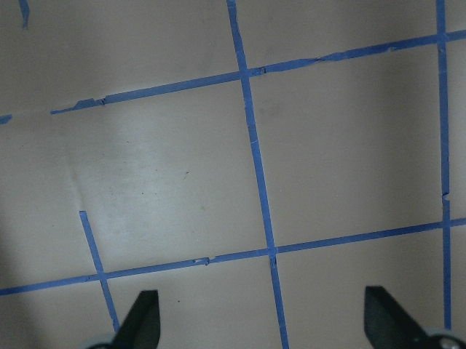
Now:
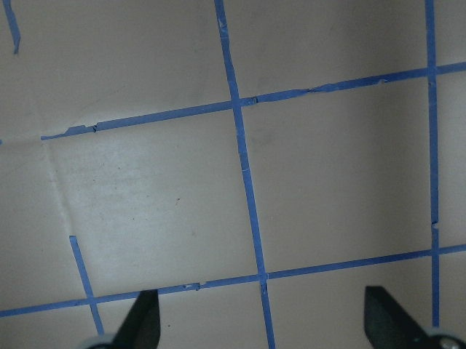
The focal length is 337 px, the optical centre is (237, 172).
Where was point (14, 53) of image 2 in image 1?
[24, 27]
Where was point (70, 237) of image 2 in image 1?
[80, 212]
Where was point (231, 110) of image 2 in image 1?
[239, 81]
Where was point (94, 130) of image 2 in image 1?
[102, 103]
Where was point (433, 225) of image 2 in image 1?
[444, 197]
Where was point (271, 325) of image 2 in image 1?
[281, 300]
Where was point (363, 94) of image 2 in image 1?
[372, 63]
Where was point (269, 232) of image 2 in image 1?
[278, 205]
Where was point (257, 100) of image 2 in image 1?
[265, 70]
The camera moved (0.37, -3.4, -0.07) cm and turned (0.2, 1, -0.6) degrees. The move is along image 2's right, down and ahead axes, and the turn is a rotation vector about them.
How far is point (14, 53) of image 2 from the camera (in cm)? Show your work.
Match in image 1: (24, 27)
Lens distortion: small
Without the rotation = (24, 27) rotated by (-0.2, -1, 0.6) degrees = (18, 24)
Disparity in y = 24 - 53 = -29 px
Pixels from centre = 24 - 172 = -148 px
Depth = (focal length × move down - pixels from centre × move ahead) / disparity = (337 × (-3.4) - (-148) × (-0.07)) / (-29) = (-1145.8 - 10.36) / (-29) = -1156.16 / (-29) = 39.9 cm
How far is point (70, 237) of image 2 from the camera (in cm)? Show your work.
Match in image 1: (80, 212)
Lens distortion: small
Without the rotation = (80, 212) rotated by (-0.2, -1, 0.6) degrees = (72, 212)
Disparity in y = 212 - 237 = -25 px
Pixels from centre = 212 - 172 = 40 px
Depth = (focal length × move down - pixels from centre × move ahead) / disparity = (337 × (-3.4) - 40 × (-0.07)) / (-25) = (-1145.8 - (-2.8)) / (-25) = -1143 / (-25) = 45.7 cm
